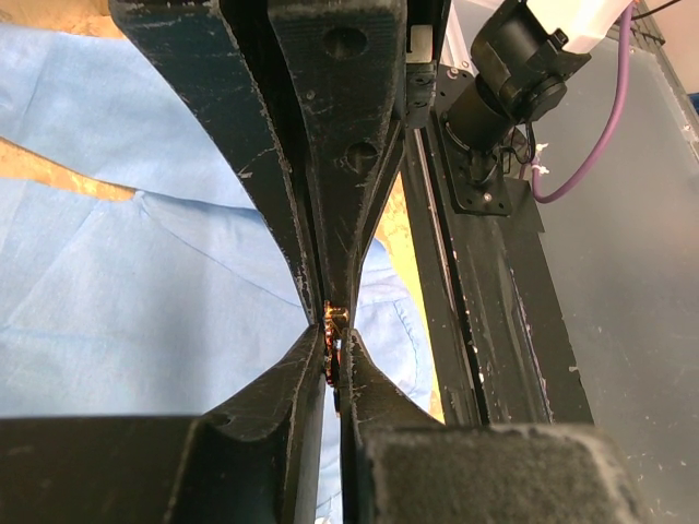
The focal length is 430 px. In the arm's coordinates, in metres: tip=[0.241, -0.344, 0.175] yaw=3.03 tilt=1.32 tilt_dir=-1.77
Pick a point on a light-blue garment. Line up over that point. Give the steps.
Light-blue garment: pixel (146, 305)
Where the gripper would land: (261, 402)
Error right in the image ≈ -0.080 m
Error up in the image ≈ 0.056 m
Image right, in the arm's axes = (cos(yaw), sin(yaw)) = (cos(3.03), sin(3.03)) = (-0.994, 0.111)
Image up, in the arm's axes = (-sin(yaw), cos(yaw)) = (-0.111, -0.994)
Move = error right × image right + error up × image up = -0.080 × (-0.994, 0.111) + 0.056 × (-0.111, -0.994) = (0.073, -0.065) m
Goal = tip + move = (0.241, -0.344) + (0.073, -0.065) = (0.314, -0.409) m
Distance to move = √(0.073² + (-0.065)²) = 0.098 m
Lined up before moving (within 0.02 m)? 0.098 ≥ 0.02, so no
